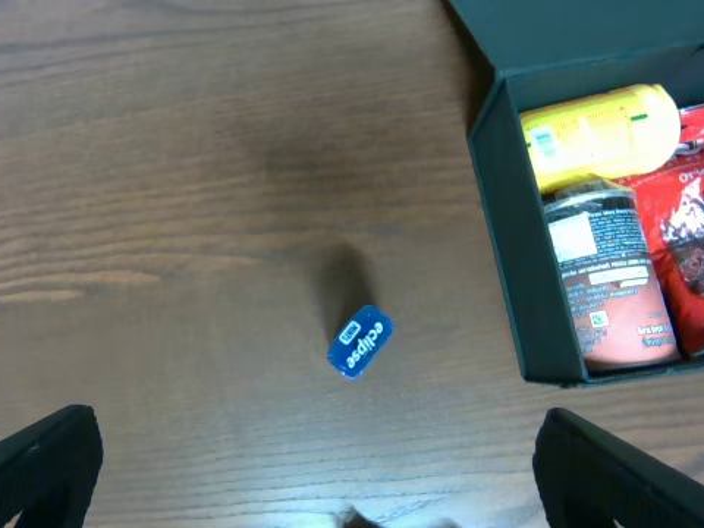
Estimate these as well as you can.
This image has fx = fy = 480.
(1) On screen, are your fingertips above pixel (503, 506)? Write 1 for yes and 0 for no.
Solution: 1
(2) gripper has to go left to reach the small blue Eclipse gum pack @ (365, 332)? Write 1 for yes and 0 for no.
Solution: 0
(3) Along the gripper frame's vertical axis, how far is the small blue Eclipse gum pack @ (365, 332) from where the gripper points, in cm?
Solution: 7.4 cm down
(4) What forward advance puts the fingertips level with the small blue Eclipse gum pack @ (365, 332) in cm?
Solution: 14.4 cm
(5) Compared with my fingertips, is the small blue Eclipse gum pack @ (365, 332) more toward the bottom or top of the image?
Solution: top
